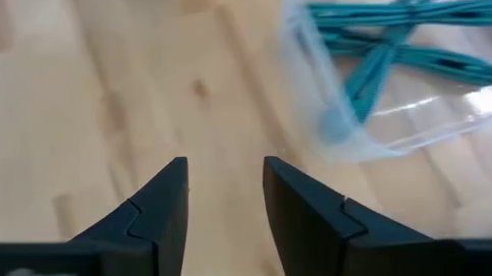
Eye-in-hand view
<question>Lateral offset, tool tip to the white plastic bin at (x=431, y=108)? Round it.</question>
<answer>Right by 7 inches.</answer>
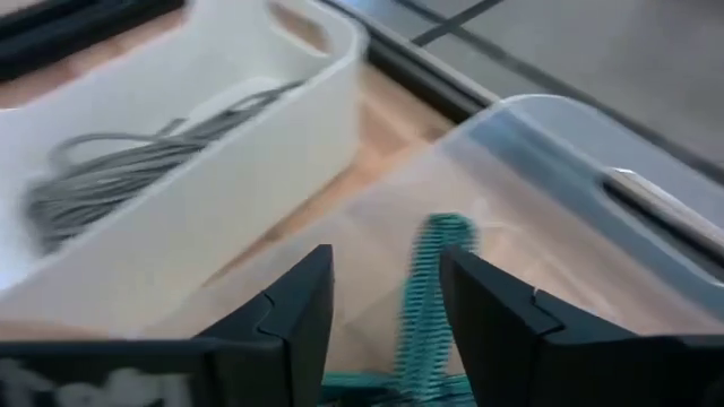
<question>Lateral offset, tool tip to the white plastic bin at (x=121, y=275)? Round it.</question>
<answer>Left by 4 inches.</answer>
